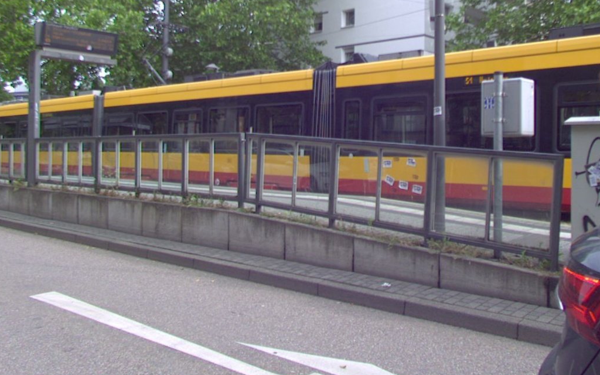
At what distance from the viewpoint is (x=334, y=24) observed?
43.7 meters

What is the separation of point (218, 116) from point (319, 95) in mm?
7217

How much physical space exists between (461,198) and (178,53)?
31304 millimetres

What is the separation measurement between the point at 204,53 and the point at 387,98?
1128 inches

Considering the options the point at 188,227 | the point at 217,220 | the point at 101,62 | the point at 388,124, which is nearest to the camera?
the point at 217,220

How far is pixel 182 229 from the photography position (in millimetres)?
7987

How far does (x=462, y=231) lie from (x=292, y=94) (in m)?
9.26

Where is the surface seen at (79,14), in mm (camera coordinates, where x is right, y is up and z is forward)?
(-16103, 12332, 42712)

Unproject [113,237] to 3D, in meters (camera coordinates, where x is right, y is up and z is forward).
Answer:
(-2.71, -0.70, 8.75)

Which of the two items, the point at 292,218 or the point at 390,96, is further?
the point at 390,96

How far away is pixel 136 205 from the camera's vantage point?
882 cm

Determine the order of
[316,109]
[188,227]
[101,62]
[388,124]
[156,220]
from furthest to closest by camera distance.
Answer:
[388,124], [316,109], [101,62], [156,220], [188,227]

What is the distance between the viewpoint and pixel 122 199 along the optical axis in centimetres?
909

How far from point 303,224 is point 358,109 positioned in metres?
10.3

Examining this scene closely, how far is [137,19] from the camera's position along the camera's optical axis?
34.3m

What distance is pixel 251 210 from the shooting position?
23.8ft

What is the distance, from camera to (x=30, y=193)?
37.3ft

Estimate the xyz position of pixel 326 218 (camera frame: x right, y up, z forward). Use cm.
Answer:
(30, -34, 670)

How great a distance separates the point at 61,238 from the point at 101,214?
0.67 meters

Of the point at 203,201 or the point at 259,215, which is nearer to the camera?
the point at 259,215

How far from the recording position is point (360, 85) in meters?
13.2

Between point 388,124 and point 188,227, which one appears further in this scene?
point 388,124

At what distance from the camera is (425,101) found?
475 inches
